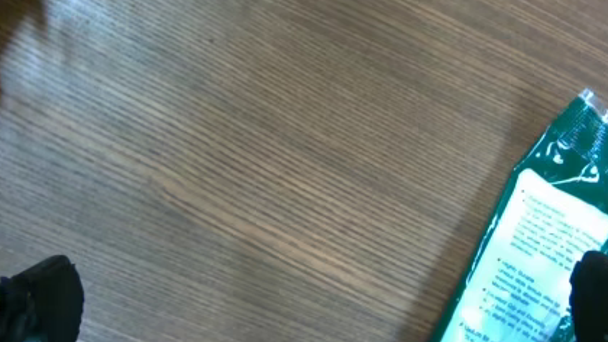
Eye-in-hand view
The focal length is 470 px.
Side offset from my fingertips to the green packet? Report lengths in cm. Right by 13.4 cm.
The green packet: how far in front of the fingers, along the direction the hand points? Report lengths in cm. About 11.8 cm.
